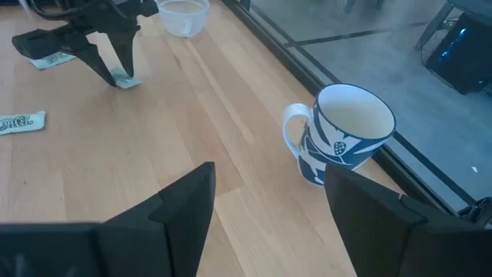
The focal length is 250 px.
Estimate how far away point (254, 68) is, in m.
0.479
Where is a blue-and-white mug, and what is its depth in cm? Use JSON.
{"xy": [350, 122], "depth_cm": 30.6}
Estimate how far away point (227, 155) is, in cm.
33.3
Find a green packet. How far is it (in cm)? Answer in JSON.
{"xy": [16, 123], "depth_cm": 31.3}
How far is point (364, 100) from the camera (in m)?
0.292
